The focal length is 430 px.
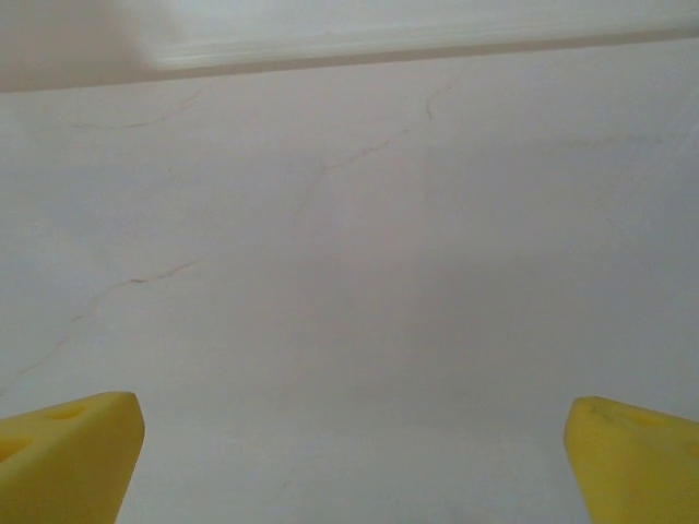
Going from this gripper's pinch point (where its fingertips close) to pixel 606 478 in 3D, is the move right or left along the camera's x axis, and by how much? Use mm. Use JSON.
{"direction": "right", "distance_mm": 48}

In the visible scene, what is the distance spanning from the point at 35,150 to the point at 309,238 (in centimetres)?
27.2

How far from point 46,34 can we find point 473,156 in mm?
405

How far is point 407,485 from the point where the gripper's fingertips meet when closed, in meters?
0.132

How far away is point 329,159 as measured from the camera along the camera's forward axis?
12.95 inches

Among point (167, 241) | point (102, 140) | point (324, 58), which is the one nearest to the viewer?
point (167, 241)

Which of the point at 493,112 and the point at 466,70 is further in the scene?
the point at 466,70

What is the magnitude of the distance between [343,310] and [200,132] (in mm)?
213

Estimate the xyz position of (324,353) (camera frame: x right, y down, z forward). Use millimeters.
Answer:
(-13, 51, 243)

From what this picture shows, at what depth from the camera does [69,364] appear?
0.830 feet

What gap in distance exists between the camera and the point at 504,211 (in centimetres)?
28.7

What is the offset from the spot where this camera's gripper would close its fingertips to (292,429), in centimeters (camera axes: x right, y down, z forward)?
(-3.0, 5.3, 12.7)

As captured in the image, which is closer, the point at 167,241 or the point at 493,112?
the point at 167,241

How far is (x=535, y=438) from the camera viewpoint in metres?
0.208

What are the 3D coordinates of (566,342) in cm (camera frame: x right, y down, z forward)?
(12.0, 4.4, 23.3)

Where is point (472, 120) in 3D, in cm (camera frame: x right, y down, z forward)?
(9.9, -11.2, 34.0)

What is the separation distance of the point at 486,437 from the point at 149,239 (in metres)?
0.249

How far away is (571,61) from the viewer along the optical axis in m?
0.370

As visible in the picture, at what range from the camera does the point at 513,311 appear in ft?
0.807

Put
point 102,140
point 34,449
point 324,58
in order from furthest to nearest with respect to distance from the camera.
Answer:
point 324,58 > point 102,140 > point 34,449

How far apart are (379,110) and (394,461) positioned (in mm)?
267

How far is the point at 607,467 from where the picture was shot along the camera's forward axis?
0.080 meters

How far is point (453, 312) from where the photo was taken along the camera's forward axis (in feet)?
0.816

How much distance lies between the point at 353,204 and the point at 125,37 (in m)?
0.288

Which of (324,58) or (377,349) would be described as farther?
(324,58)

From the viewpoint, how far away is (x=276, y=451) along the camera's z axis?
21.5 cm

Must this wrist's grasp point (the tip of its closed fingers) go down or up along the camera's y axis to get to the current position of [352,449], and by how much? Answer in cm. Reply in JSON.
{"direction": "down", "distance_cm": 6.0}
